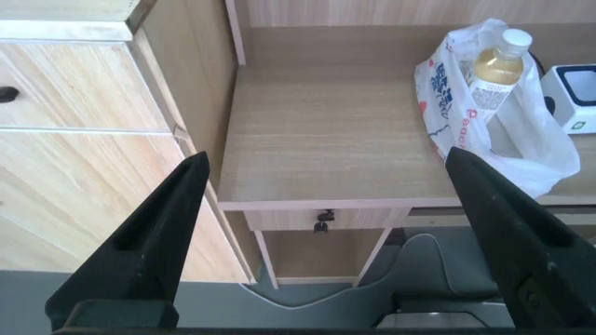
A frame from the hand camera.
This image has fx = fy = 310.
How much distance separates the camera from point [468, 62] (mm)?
I'd estimate 638 mm.

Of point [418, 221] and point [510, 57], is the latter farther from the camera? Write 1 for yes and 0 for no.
0

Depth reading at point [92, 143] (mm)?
Maybe 423 mm.

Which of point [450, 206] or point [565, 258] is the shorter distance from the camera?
Point [565, 258] is nearer.

